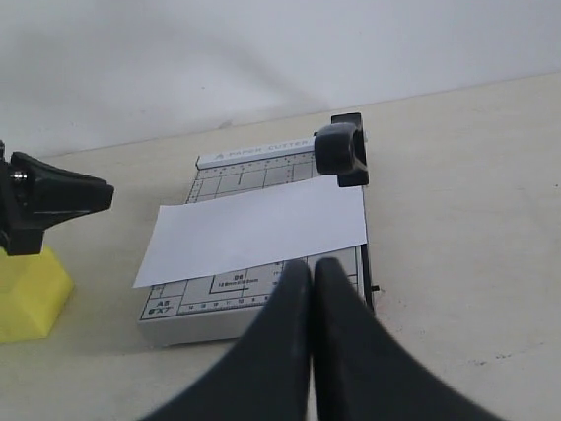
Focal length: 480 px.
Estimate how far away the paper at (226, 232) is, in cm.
44.9
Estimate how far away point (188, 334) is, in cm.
38.7
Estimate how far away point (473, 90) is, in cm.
64.9
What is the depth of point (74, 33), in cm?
63.2
